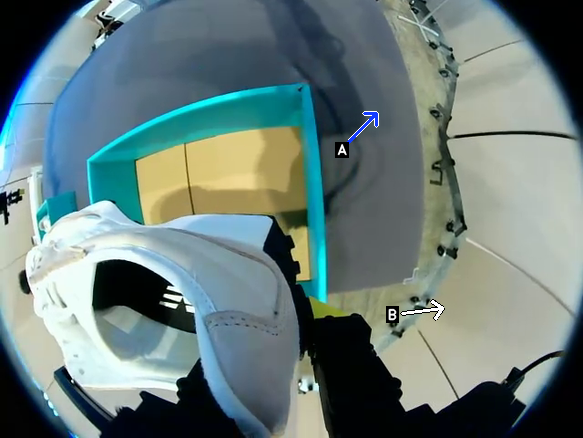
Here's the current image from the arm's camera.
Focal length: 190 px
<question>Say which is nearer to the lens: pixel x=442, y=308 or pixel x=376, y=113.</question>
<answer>pixel x=376, y=113</answer>
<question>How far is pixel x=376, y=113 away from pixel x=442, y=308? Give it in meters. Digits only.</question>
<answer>1.521</answer>
